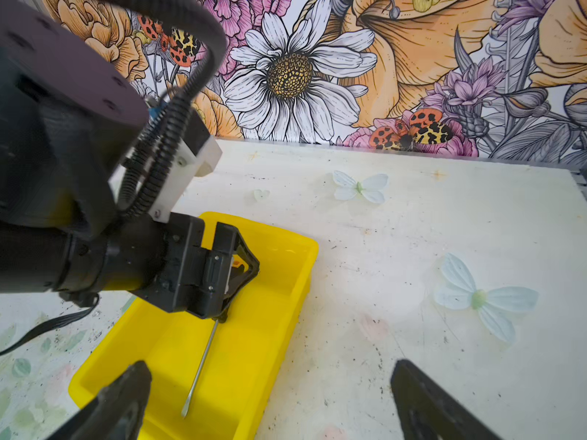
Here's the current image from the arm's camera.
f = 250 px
Estimate the camera's range to the spot at x=525, y=304. Use centimetres.
About 32.4 cm from the camera.
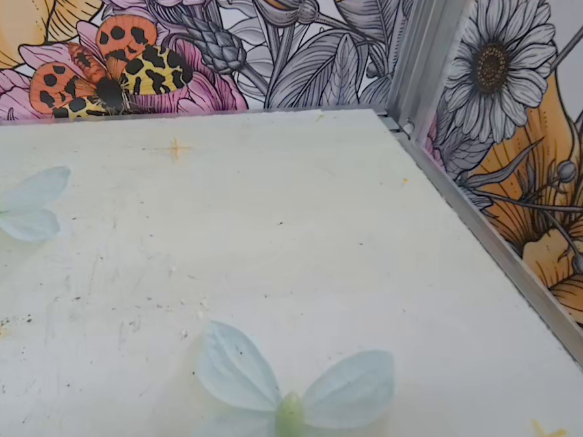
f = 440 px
Estimate the camera's range to the spot at x=122, y=261. Use centimetres.
About 26.7 cm from the camera.
